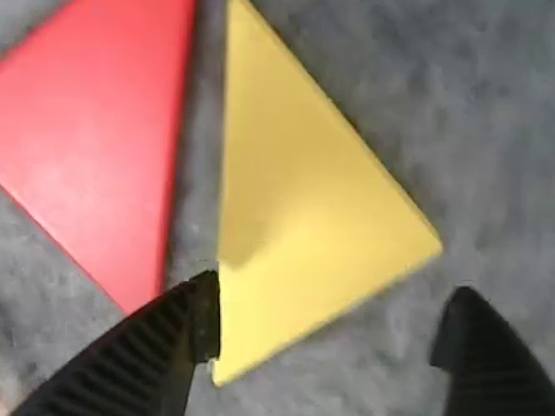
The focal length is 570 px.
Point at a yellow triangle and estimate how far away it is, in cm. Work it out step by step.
Pixel: (305, 195)
Edge pixels: (221, 189), (409, 196)
Apparent size = √((409 − 221)² + (196 − 189)²) = 188 px
Actual size ≈ 4.3 cm
Depth = focal length × actual size ÷ apparent size = 570 × 4.3 ÷ 188 = 13.0 cm
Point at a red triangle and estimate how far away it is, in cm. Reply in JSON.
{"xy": [88, 140], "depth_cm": 12.5}
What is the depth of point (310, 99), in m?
0.12
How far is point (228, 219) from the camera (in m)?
0.14
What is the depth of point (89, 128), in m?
0.12
